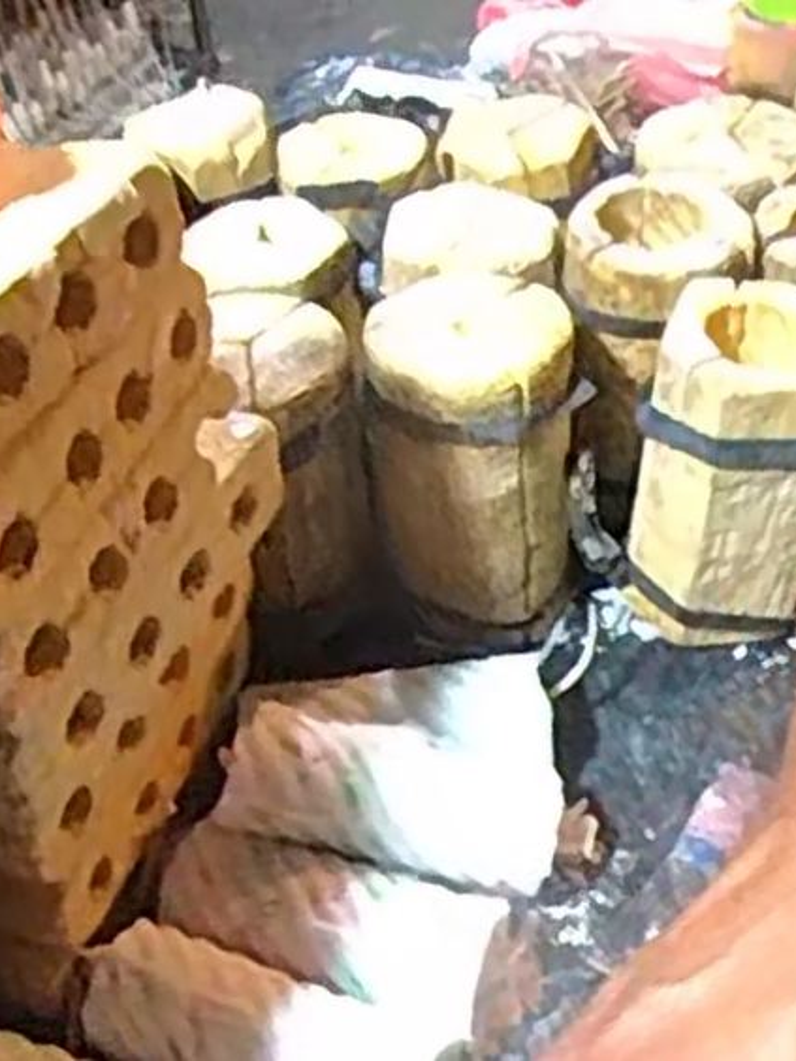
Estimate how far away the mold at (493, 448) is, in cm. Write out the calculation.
Edge pixels: (473, 272), (490, 625)
True span ≈ 16.8 cm
Span in the image = sqrt((490 - 473)^2 + (625 - 272)^2) = 353 px
Focal length ≈ 1410 px
Depth = focal length * true span / span in the image = 1410 * 16.8 / 353 = 67.1 cm
